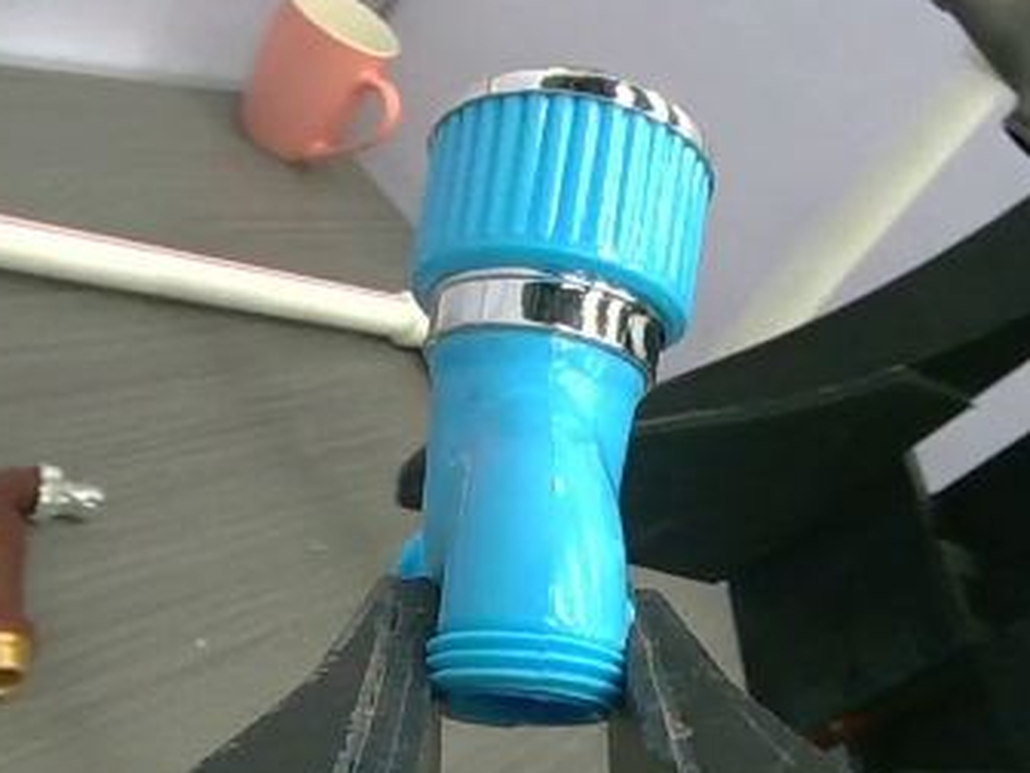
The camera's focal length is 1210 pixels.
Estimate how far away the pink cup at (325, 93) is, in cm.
84.3
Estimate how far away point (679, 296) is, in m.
0.149
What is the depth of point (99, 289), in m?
0.627
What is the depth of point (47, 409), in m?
0.547
